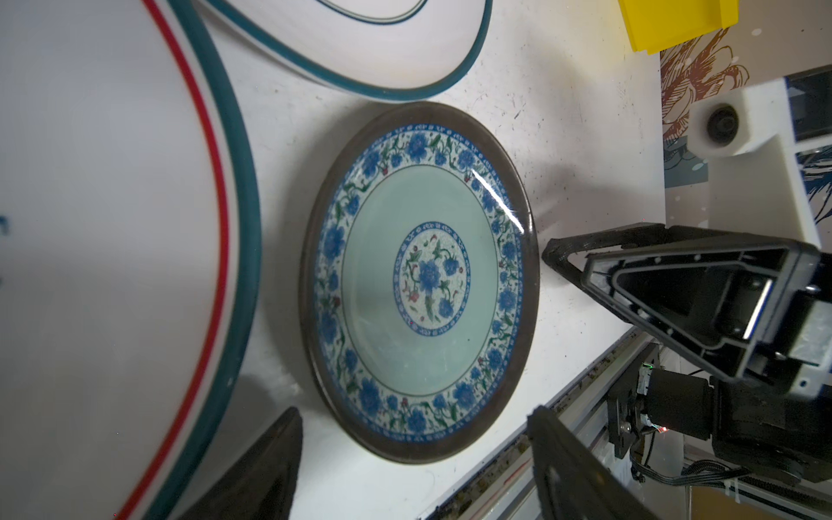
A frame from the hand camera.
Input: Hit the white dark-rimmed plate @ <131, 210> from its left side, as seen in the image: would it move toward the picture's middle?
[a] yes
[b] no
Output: a
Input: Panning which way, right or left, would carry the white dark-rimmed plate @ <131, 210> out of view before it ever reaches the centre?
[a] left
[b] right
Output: b
